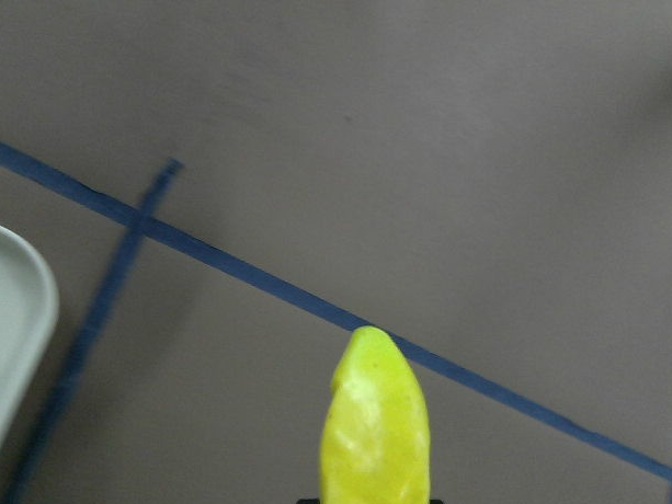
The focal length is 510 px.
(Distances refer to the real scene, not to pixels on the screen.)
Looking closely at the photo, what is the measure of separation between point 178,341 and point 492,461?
0.208m

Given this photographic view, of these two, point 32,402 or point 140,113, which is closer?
point 32,402

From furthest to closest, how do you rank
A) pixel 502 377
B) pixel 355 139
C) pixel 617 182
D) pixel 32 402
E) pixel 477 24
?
pixel 617 182 > pixel 477 24 > pixel 502 377 > pixel 355 139 > pixel 32 402

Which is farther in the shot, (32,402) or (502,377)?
(502,377)

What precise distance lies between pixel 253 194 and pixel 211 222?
28mm

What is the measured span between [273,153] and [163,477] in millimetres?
177

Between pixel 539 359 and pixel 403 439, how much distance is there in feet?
0.753

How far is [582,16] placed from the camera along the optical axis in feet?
1.294

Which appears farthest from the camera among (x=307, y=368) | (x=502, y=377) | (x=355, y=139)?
(x=502, y=377)

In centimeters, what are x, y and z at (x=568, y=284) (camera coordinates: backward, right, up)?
(-36.0, 16.4, -2.3)

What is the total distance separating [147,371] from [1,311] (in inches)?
2.73

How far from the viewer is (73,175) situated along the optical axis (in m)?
0.247

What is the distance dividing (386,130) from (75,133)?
0.567 ft

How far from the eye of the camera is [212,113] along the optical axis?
0.276 meters

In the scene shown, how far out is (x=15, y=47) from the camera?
0.242 m

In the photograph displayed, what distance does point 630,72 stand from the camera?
0.410m

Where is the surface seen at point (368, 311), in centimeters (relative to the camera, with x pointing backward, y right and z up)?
(-29.9, 1.9, -3.5)

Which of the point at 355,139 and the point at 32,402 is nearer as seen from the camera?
the point at 32,402

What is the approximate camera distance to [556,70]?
377mm

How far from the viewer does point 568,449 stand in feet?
1.126

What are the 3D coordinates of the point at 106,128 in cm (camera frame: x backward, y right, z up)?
(-25.5, -11.4, 6.2)

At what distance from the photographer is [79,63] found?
0.253 meters

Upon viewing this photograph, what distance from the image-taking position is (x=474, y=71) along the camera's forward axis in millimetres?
347
